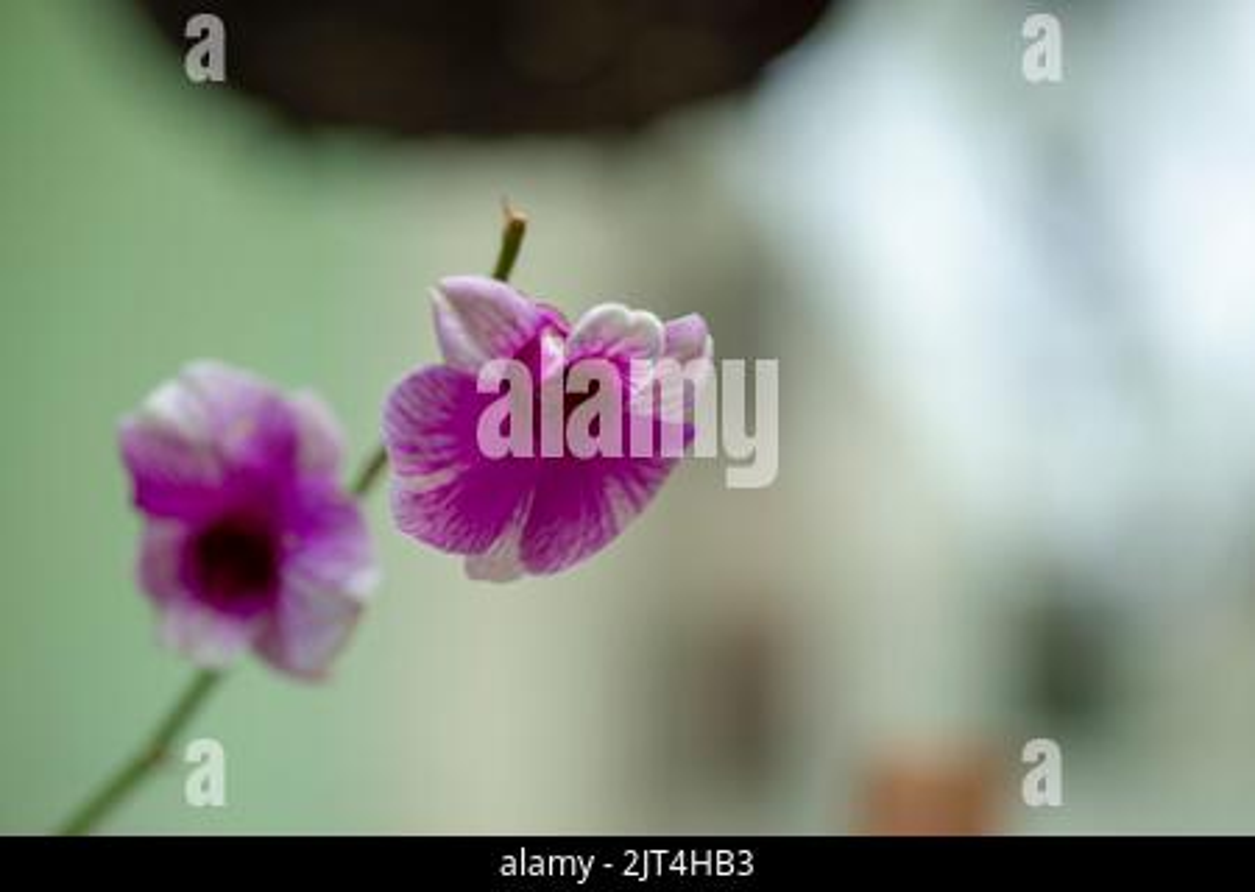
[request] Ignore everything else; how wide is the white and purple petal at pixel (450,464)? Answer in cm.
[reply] about 3.2 centimeters
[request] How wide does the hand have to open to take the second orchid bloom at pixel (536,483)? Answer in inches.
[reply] about 2.0 inches
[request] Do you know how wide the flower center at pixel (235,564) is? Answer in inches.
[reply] about 0.6 inches
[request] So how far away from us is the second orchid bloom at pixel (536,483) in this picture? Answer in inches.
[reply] about 16.9 inches
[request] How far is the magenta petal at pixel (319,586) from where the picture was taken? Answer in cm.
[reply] about 45.4 centimeters
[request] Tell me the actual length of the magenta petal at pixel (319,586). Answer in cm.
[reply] about 3.2 centimeters
